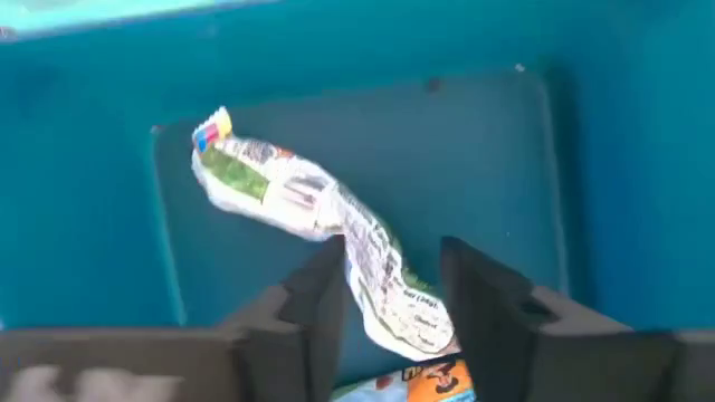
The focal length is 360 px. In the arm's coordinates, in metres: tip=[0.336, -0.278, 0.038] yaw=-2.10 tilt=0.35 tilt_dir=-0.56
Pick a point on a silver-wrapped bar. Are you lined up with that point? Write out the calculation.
Silver-wrapped bar: at (369, 248)
Going straight down, the gripper lands at: (387, 252)
Offset right in the image ≈ -0.006 m
Offset up in the image ≈ 0.001 m
Image right, in the arm's axes = (cos(yaw), sin(yaw)) = (cos(-2.10), sin(-2.10)) = (-0.505, -0.863)
Image up, in the arm's axes = (-sin(yaw), cos(yaw)) = (0.863, -0.505)
Move = offset right × image right + offset up × image up = -0.006 × (-0.505, -0.863) + 0.001 × (0.863, -0.505) = (0.004, 0.005) m
New position = tip + move = (0.336, -0.278) + (0.004, 0.005) = (0.340, -0.273) m
Distance to move = √(0.004² + 0.005²) = 0.006 m
Lined up (within 0.02 m)? 0.006 < 0.02, so yes
